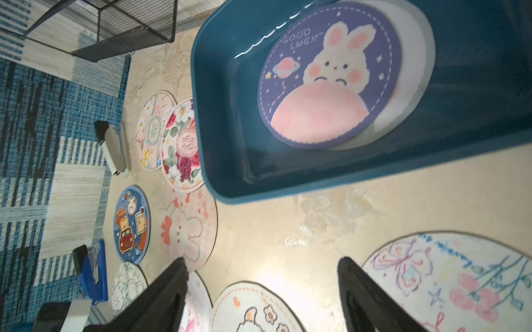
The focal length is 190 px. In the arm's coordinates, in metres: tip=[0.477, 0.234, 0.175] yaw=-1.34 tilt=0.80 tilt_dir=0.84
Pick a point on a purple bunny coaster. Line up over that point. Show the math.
Purple bunny coaster: pixel (325, 80)
Spot straight below the gripper: (328, 228)
Offset right in the picture: about 0.009 m
Offset up in the picture: about 0.170 m
Picture right, in the arm's axes = (cos(yaw), sin(yaw)) = (cos(-1.34), sin(-1.34)) = (0.229, -0.973)
Picture up, in the arm's axes = (-sin(yaw), cos(yaw)) = (0.973, 0.229)
Move = offset right * picture right + offset up * picture up = 0.009 * (0.229, -0.973) + 0.170 * (0.973, 0.229) = (0.167, 0.030) m
New position = tip + move = (0.477, 0.234) + (0.167, 0.030) = (0.644, 0.264) m
Distance to move = sqrt(0.167^2 + 0.030^2) = 0.170 m
Lined up before moving (within 0.02 m)? 0.170 >= 0.02, so no
